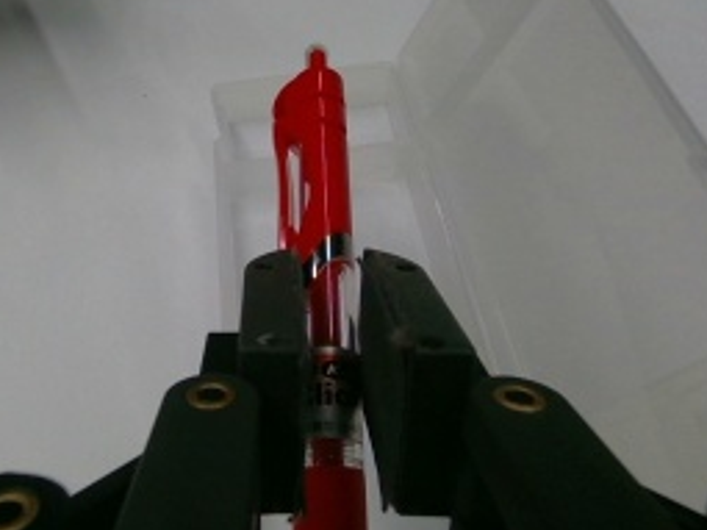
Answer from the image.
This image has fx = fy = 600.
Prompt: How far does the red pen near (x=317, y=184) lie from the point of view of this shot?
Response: about 99 mm

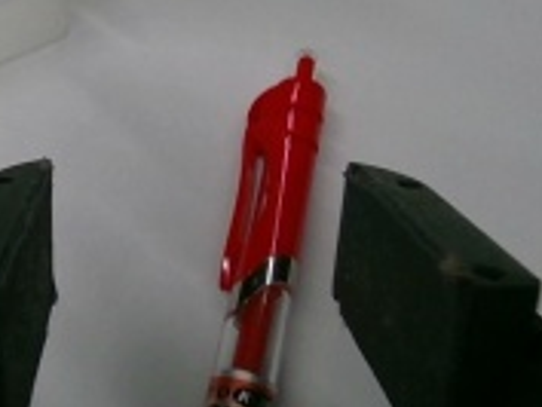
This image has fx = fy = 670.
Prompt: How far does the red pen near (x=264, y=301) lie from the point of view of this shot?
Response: about 127 mm

